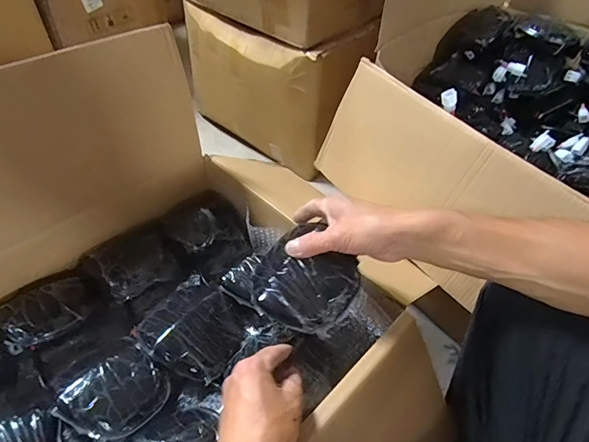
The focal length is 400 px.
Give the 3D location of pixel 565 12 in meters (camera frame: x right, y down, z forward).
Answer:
(0.673, -0.518, 0.994)

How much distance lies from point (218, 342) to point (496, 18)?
0.841m

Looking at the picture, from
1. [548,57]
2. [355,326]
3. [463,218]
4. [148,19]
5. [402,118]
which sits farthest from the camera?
[148,19]

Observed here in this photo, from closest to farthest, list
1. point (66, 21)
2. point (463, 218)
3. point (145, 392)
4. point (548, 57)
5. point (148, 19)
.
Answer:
1. point (463, 218)
2. point (145, 392)
3. point (548, 57)
4. point (66, 21)
5. point (148, 19)

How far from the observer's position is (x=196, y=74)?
132.4 centimetres

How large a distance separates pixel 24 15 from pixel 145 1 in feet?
2.562

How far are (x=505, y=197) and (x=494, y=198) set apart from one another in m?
0.016

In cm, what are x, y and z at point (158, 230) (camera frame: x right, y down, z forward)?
(-21.7, 1.5, 63.8)

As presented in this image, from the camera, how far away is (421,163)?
65.5cm

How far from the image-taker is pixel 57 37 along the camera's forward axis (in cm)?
123.7

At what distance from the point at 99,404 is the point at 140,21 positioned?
1.384 meters

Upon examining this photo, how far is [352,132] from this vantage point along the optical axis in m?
0.753

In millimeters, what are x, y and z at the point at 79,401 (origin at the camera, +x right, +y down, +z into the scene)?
(-238, 200, 443)

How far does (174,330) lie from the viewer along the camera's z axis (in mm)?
503

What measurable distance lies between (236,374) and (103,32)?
1.381 meters

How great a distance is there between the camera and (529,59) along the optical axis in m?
0.809

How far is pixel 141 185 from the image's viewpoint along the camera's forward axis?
641 mm

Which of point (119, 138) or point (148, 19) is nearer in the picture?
point (119, 138)

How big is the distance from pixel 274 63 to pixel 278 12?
12.1 centimetres

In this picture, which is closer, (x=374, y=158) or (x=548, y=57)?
(x=374, y=158)

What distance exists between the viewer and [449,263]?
0.408 meters

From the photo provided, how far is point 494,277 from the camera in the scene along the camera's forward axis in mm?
396

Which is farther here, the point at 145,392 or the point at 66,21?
the point at 66,21
